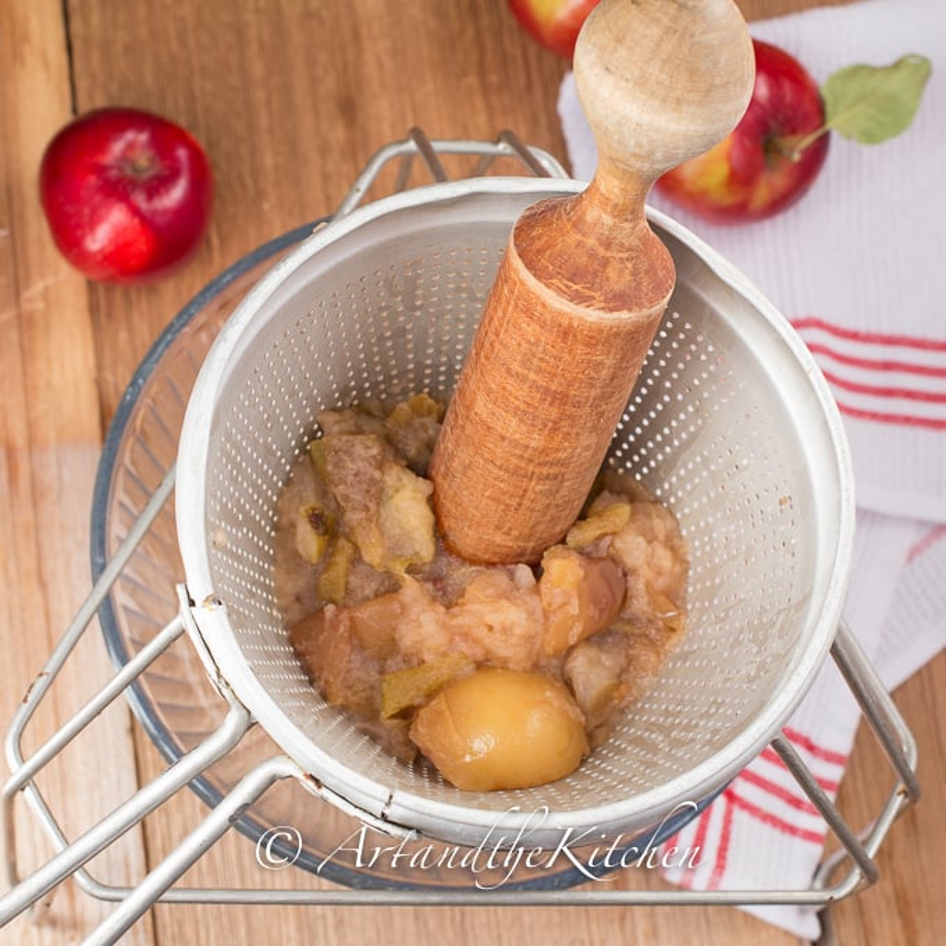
the strainer rim distance from viewpoint - 482 millimeters
farther of pixel (753, 155) and pixel (397, 694) - pixel (753, 155)
camera-to-green leaf distance - 708 millimeters
depth reading for the red apple near (758, 149) - 702 millimeters
the green leaf near (875, 99) / the strainer rim near (399, 796) distance - 364 millimeters
pixel (362, 68) camera range - 726 millimeters
pixel (878, 316) to the red apple near (758, 149) straight line - 84 millimeters
